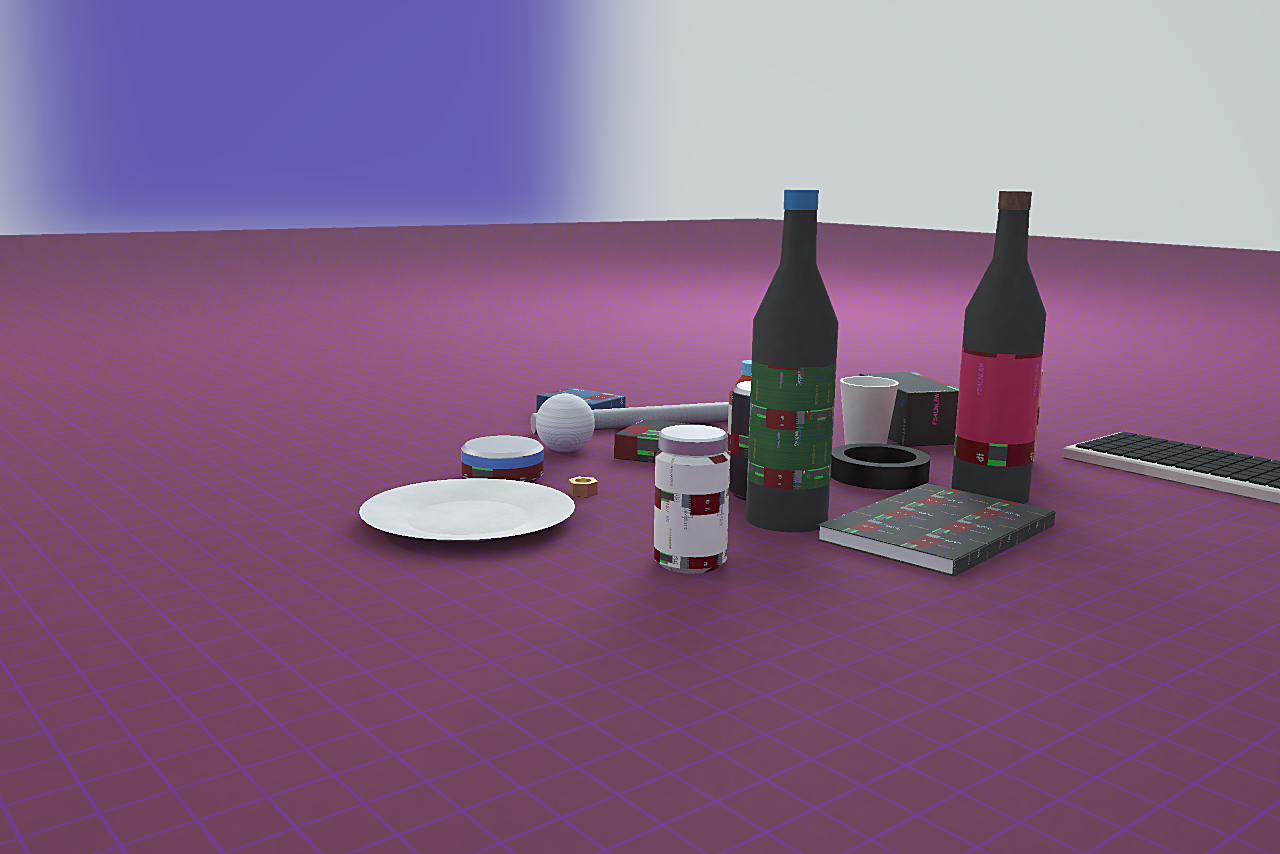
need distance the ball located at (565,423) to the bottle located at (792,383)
34.7 cm

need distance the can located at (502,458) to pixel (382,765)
55.9 cm

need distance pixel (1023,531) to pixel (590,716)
50.5 cm

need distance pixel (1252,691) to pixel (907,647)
21.4 cm

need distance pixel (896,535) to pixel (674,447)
22.2 cm

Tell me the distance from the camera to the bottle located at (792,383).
101.6 cm

